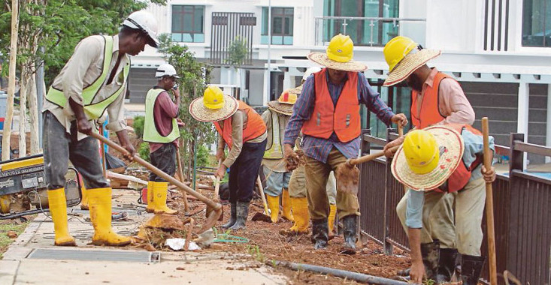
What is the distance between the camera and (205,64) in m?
16.0

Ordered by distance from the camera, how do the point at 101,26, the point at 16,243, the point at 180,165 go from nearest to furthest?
the point at 16,243
the point at 180,165
the point at 101,26

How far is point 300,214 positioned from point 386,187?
1.32m

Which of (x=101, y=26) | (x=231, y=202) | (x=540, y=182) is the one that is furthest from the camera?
(x=101, y=26)

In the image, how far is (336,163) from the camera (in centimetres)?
863

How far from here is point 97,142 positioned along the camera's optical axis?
8273 mm

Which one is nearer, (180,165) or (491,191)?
(491,191)

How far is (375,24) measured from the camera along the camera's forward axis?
29125 millimetres

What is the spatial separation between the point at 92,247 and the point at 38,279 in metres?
1.61

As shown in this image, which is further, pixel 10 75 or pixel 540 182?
pixel 10 75

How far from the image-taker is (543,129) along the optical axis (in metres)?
29.4

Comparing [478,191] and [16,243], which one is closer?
[478,191]

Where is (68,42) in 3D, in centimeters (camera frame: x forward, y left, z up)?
(1664, 358, 174)

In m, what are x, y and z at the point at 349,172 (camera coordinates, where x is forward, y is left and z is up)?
(8.33, -0.64, -0.26)

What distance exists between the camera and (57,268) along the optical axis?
663cm

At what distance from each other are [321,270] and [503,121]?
23272 millimetres

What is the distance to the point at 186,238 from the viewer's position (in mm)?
8148

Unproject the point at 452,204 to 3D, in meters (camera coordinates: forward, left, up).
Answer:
(7.25, -1.33, -0.47)

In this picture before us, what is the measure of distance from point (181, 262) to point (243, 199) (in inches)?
122

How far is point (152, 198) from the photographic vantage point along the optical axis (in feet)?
36.1

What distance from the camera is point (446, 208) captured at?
284 inches

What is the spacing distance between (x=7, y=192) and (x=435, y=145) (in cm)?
547

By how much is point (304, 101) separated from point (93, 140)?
193 centimetres
